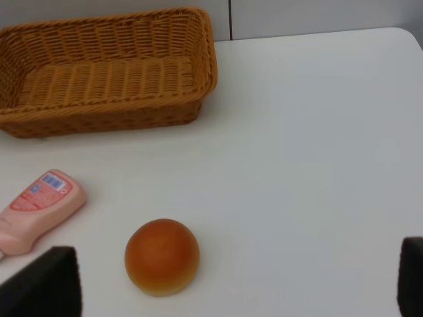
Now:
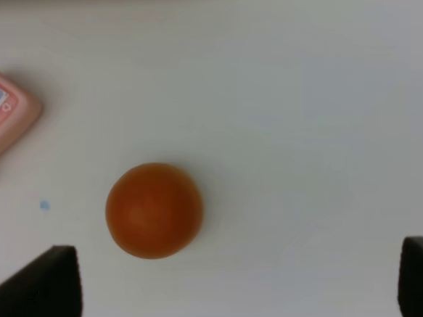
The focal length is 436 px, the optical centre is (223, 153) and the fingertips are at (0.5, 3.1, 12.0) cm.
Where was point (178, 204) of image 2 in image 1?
[180, 239]
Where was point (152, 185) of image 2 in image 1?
[161, 226]
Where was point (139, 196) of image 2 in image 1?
[152, 233]
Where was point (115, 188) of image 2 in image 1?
[133, 235]
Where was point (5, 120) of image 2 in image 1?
[61, 199]
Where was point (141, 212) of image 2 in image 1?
[153, 244]
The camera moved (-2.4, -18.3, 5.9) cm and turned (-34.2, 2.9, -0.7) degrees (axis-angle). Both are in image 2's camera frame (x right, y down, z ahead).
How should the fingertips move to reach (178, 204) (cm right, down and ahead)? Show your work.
Same point in image 1: (180, 239)
Lens distortion: small
Without the rotation = (180, 239) rotated by (34.2, -2.9, 0.7) degrees = (154, -34)
Shift in y = -34 − 204 = -238 px
Pixels from centre = -34 − 153 = -187 px
Depth = (focal length × move down − pixels from centre × move ahead) / shift = (436 × (-18.3) − (-187) × 5.9) / (-238) = (-7978.8 − (-1103.3)) / (-238) = -6875.5 / (-238) = 28.9 cm
Right of the camera = (x − centre x) × depth / focal length = (178 − 223) × 28.9 / 436 = -3.0 cm
Down from the camera = (y − centre y) × depth / focal length = (204 − 153) × 28.9 / 436 = 3.4 cm
From the fingertips = (right, down, depth) − fingertips = (-3.0, 3.4, 28.9) − (0.5, 3.1, 12.0) = (-3.5, 0.3, 16.9) cm
Between the fingers? no
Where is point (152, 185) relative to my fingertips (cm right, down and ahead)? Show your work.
Same point in image 1: (161, 226)
Lens distortion: small
Without the rotation = (161, 226) rotated by (34.2, -2.9, 0.7) degrees = (132, -49)
Shift in y = -49 − 185 = -234 px
Pixels from centre = -49 − 153 = -202 px
Depth = (focal length × move down − pixels from centre × move ahead) / shift = (436 × (-18.3) − (-202) × 5.9) / (-234) = (-7978.8 − (-1191.8)) / (-234) = -6787 / (-234) = 29.0 cm
Right of the camera = (x − centre x) × depth / focal length = (152 − 223) × 29.0 / 436 = -4.7 cm
Down from the camera = (y − centre y) × depth / focal length = (185 − 153) × 29.0 / 436 = 2.1 cm
From the fingertips = (right, down, depth) − fingertips = (-4.7, 2.1, 29.0) − (0.5, 3.1, 12.0) = (-5.2, -1.0, 17.0) cm
Between the fingers? no
